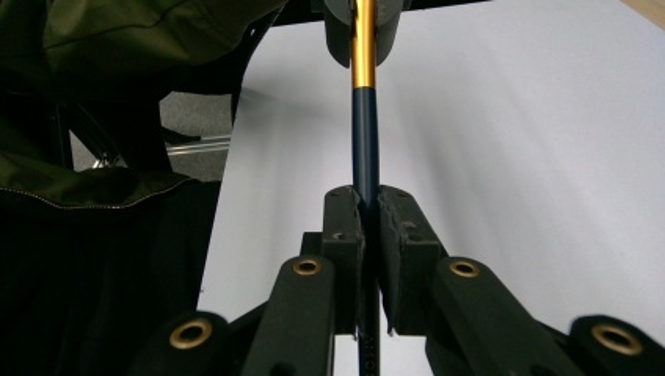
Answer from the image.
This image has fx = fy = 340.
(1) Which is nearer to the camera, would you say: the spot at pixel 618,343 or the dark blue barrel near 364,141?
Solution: spot at pixel 618,343
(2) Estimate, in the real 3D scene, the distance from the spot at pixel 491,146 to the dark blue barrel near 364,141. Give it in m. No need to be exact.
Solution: 0.25
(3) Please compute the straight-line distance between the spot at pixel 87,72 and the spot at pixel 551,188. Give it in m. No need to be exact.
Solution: 0.41
